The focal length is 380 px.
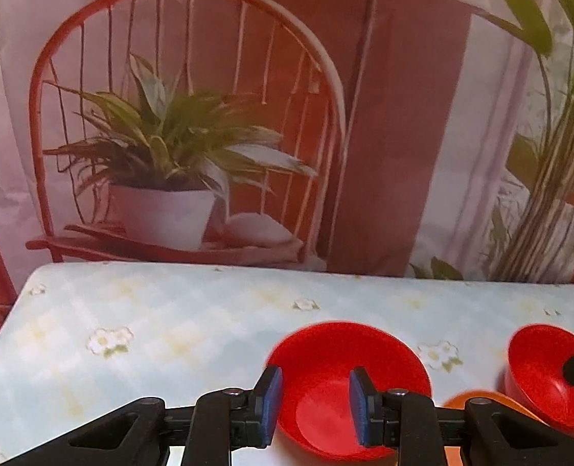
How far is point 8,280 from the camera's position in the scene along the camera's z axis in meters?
0.509

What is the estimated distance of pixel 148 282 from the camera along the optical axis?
370 mm

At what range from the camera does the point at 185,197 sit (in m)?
0.431

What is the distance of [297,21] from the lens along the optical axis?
32.8cm

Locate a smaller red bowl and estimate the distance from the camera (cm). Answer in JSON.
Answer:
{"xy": [550, 378], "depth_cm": 26.4}

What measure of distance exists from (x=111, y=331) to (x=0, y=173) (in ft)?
1.042

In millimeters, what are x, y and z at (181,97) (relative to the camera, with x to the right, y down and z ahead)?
(-110, -142, 374)

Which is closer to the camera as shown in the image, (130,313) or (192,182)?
(130,313)

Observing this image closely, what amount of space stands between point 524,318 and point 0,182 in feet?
2.233

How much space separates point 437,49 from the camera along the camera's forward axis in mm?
331

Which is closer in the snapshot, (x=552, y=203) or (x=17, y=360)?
(x=17, y=360)

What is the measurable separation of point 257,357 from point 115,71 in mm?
323

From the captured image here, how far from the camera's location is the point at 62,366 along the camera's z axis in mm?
267

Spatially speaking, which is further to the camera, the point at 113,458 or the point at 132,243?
the point at 132,243

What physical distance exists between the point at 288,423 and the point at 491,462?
0.638 feet

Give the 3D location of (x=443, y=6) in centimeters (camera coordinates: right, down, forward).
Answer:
(14.5, -22.8, 30.6)

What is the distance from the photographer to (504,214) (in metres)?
0.422

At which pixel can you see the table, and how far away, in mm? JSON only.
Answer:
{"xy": [141, 326], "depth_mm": 316}

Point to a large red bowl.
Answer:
(346, 399)

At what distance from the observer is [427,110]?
369 millimetres
